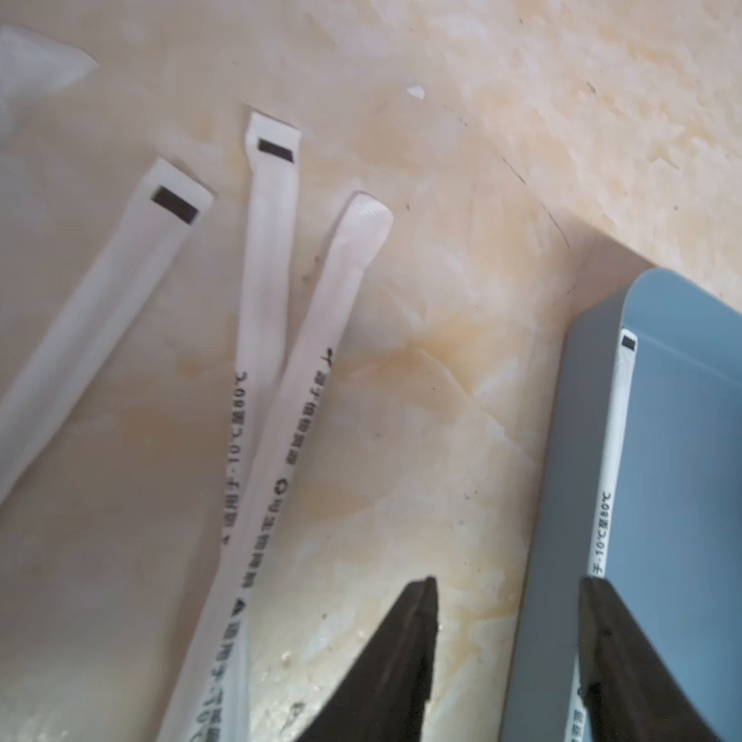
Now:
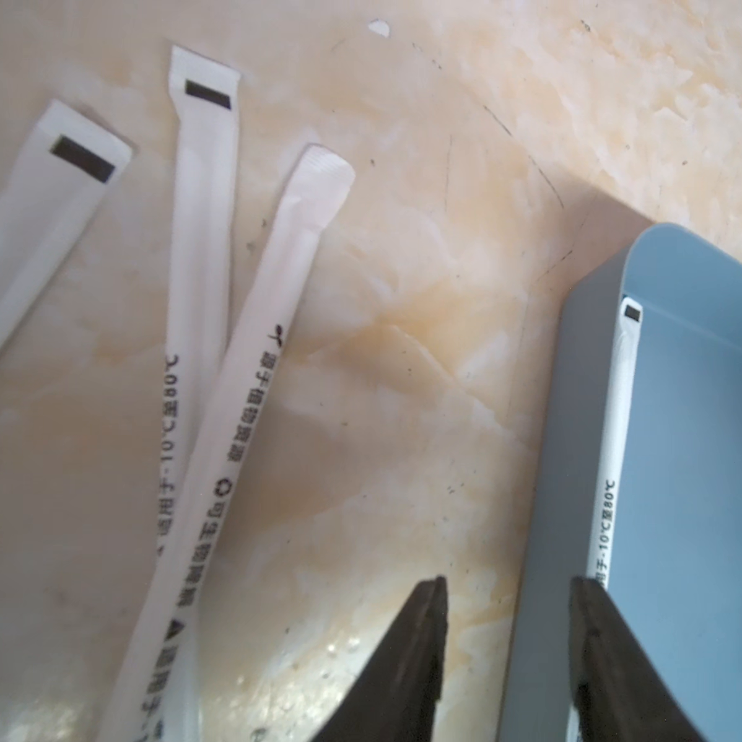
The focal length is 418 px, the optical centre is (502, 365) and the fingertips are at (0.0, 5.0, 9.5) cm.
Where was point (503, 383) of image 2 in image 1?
[514, 402]
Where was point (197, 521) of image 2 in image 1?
[259, 515]
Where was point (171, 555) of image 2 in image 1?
[236, 544]
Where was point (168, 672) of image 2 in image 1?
[232, 645]
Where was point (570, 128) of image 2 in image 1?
[576, 177]
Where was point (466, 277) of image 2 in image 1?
[484, 307]
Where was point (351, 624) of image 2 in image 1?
[377, 613]
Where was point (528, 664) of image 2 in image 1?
[531, 655]
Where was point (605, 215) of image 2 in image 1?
[605, 255]
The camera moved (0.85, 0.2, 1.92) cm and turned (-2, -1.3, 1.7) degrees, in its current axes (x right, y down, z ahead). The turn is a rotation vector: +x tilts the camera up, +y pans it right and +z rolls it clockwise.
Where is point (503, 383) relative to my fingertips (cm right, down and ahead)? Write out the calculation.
Match in image 1: (514, 402)
Lens distortion: small
With the camera's turn undone = (514, 402) rotated by (2, 1.3, -1.7) degrees = (524, 387)
Disparity in x = 524 - 503 = 21 px
Pixels from centre = 524 - 502 = 22 px
Depth = (focal length × move right - pixels from centre × move ahead) / disparity = (418 × 0.85 - 22 × 1.92) / 21 = (355.3 - 42.24) / 21 = 313.06 / 21 = 14.9 cm
Right of the camera = (x - centre x) × depth / focal length = (503 - 502) × 14.9 / 418 = 0.0 cm
Down from the camera = (y - centre y) × depth / focal length = (383 - 365) × 14.9 / 418 = 0.6 cm
From the fingertips = (right, down, depth) - fingertips = (0.0, 0.6, 14.9) - (0.0, 5.0, 9.5) = (0.0, -4.4, 5.4) cm
Would closing now pinch that exact spot? no
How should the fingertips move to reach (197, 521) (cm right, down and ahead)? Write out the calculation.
Match in image 1: (259, 515)
Lens distortion: small
With the camera's turn undone = (259, 515) rotated by (2, 1.3, -1.7) degrees = (279, 504)
Disparity in x = 279 - 197 = 82 px
Pixels from centre = 279 - 502 = -223 px
Depth = (focal length × move right - pixels from centre × move ahead) / disparity = (418 × 0.85 - (-223) × 1.92) / 82 = (355.3 - (-428.16)) / 82 = 783.46 / 82 = 9.6 cm
Right of the camera ≈ -7.0 cm
Down from the camera ≈ 3.3 cm
From the fingertips = (right, down, depth) - fingertips = (-7.0, 3.3, 9.6) - (0.0, 5.0, 9.5) = (-7.0, -1.7, 0.1) cm
Would closing now pinch that exact spot? no
